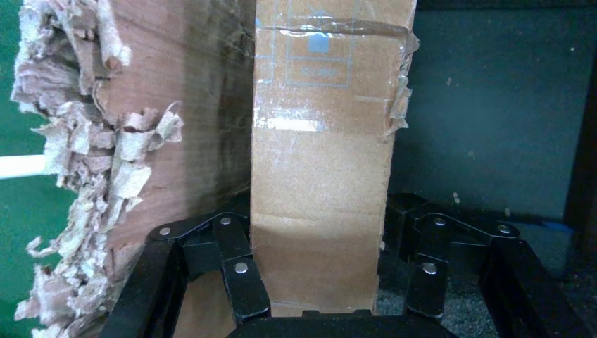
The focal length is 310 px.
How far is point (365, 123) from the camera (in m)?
0.11
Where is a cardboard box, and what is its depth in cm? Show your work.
Position in the image: (336, 46)
Opposite edges: (252, 154), (390, 159)
Size in the image = √((390 − 252)² + (159 − 154)²) = 138 px
Actual size ≈ 5.1 cm
Depth = focal length × actual size / size in the image = 310 × 5.1 / 138 = 11.5 cm
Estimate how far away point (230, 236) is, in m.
0.11
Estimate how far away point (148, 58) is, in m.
0.10
